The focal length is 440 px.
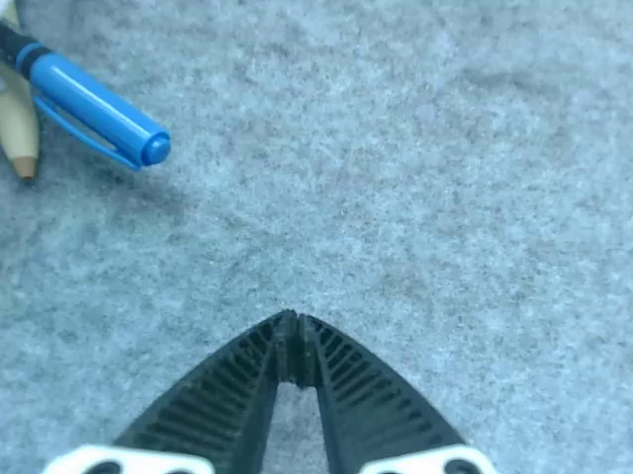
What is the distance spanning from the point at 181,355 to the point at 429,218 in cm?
8.7

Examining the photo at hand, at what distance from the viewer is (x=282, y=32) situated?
0.149m

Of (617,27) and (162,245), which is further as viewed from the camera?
(617,27)

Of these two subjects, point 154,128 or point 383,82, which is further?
point 383,82

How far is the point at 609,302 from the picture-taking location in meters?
0.142

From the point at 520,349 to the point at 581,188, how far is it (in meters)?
0.057

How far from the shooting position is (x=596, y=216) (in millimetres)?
146

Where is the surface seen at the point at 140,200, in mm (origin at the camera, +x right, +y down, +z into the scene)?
(-58, -11, 138)

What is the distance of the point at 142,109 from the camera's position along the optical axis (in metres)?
0.142

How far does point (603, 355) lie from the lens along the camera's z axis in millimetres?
140

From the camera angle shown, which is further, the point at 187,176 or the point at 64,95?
the point at 187,176

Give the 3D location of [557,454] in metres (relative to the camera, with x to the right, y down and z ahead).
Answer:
(0.069, 0.066, 0.135)

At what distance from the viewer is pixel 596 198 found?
5.79 inches

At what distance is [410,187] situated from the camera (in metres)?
0.144

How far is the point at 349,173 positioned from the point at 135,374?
0.291 ft

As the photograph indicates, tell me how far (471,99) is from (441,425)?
0.108 meters

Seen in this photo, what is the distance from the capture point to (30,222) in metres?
0.135

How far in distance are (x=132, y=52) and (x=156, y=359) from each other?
0.321 ft

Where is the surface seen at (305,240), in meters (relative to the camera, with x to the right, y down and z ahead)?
(-0.007, 0.001, 0.140)

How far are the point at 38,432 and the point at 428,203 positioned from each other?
0.439 feet

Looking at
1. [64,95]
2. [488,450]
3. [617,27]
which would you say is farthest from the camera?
[617,27]

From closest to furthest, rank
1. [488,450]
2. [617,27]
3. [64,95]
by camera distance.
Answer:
[64,95]
[488,450]
[617,27]

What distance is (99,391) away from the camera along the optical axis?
12.9 cm
